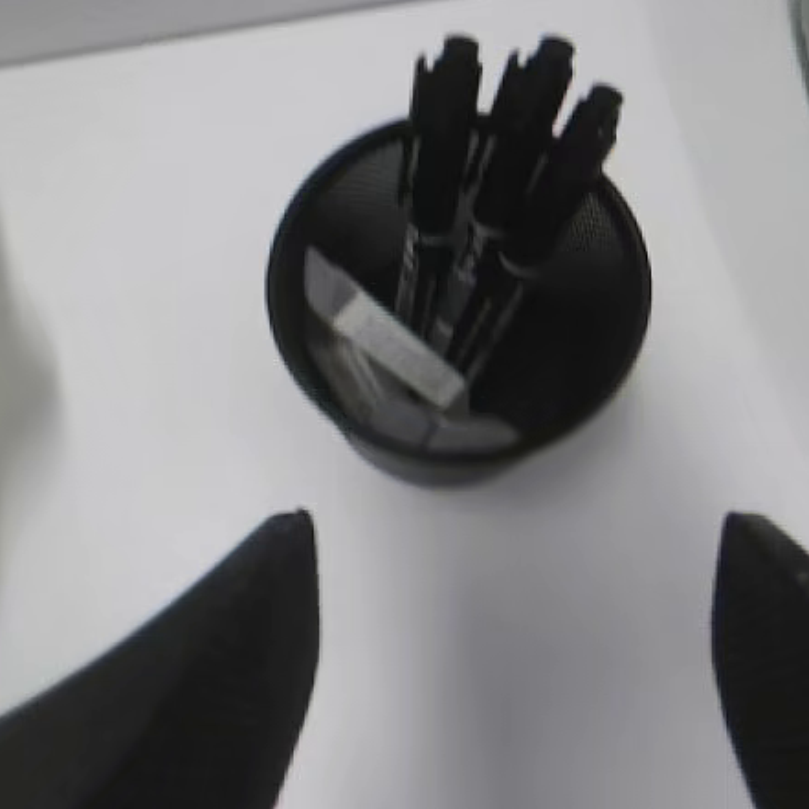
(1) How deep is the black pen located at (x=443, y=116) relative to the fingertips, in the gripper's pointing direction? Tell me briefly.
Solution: 0.077 metres ahead.
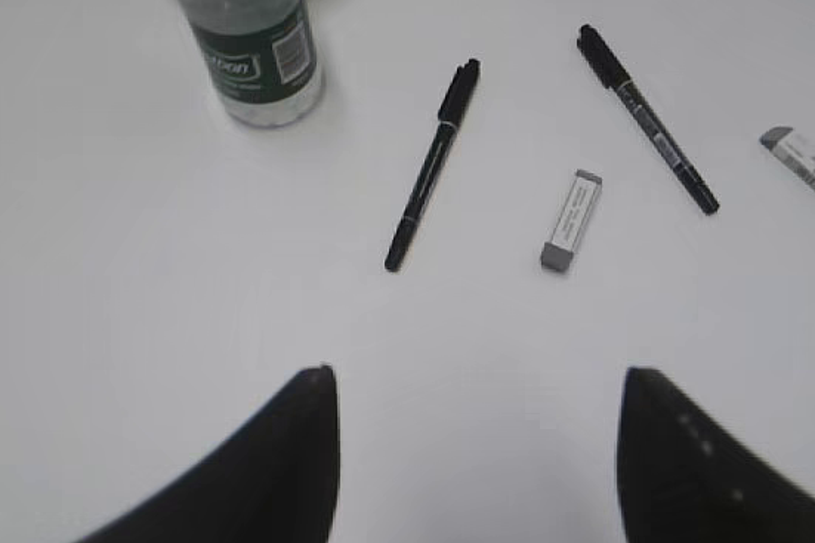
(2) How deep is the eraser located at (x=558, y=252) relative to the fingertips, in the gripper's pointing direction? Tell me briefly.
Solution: 0.241 metres ahead.
